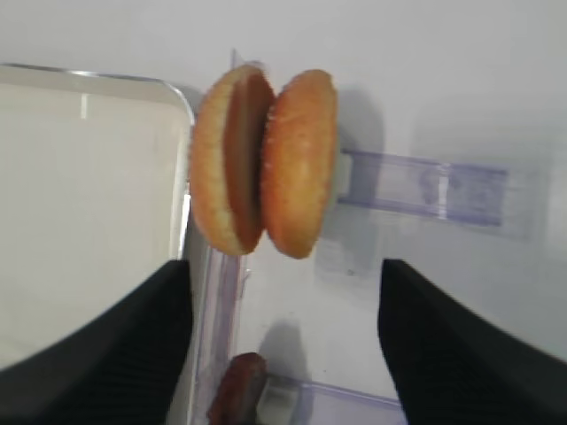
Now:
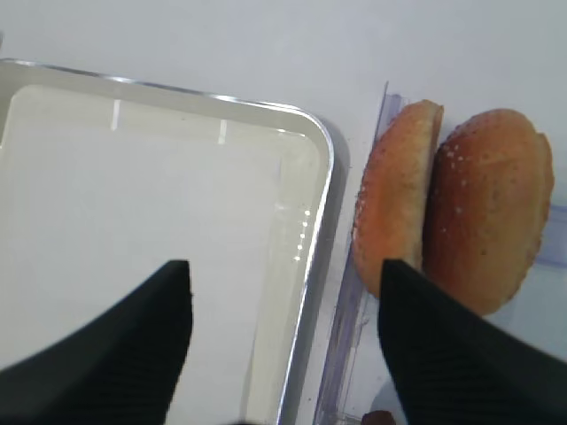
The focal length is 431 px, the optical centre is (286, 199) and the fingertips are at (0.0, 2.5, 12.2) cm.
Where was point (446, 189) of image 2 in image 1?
[263, 146]
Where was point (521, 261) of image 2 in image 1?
[316, 206]
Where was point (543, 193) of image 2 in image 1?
[329, 143]
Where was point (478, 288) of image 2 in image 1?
[288, 233]
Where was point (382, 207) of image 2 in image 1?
[194, 166]
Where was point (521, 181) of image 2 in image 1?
[308, 135]
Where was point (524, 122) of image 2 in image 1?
[321, 80]
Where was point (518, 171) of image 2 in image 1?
[306, 126]
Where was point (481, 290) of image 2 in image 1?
[291, 235]
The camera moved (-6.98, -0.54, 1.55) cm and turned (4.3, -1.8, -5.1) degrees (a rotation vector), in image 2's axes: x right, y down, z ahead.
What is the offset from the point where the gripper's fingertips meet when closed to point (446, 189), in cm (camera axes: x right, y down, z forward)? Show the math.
Match in image 1: (263, 146)
Lens distortion: small
Corrected for the turn = (263, 146) rotated by (-4.3, 1.8, 5.1) degrees = (280, 177)
Parallax in x = 280 − 446 = -166 px
Pixels from centre = 280 − 286 = -6 px
Depth = (focal length × move right − pixels from centre × move ahead) / parallax = (431 × (-6.98) − (-6) × 1.55) / (-166) = (-3008.38 − (-9.3)) / (-166) = -2999.08 / (-166) = 18.1 cm
Right of the camera = (x − centre x) × depth / focal length = (446 − 286) × 18.1 / 431 = 6.7 cm
Down from the camera = (y − centre y) × depth / focal length = (189 − 199) × 18.1 / 431 = -0.4 cm
Offset = (right, down, depth) − fingertips = (6.7, -0.4, 18.1) − (0.0, 2.5, 12.2) = (6.7, -2.9, 5.9) cm
Between the fingers? no
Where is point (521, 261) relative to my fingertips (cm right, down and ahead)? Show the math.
Match in image 1: (316, 206)
Lens distortion: small
Corrected for the turn = (316, 206) rotated by (-4.3, 1.8, 5.1) degrees = (328, 242)
Parallax in x = 328 − 521 = -193 px
Pixels from centre = 328 − 286 = 42 px
Depth = (focal length × move right − pixels from centre × move ahead) / parallax = (431 × (-6.98) − 42 × 1.55) / (-193) = (-3008.38 − 65.1) / (-193) = -3073.48 / (-193) = 15.9 cm
Right of the camera = (x − centre x) × depth / focal length = (521 − 286) × 15.9 / 431 = 8.7 cm
Down from the camera = (y − centre y) × depth / focal length = (261 − 199) × 15.9 / 431 = 2.3 cm
Offset = (right, down, depth) − fingertips = (8.7, 2.3, 15.9) − (0.0, 2.5, 12.2) = (8.7, -0.2, 3.7) cm
Between the fingers? no
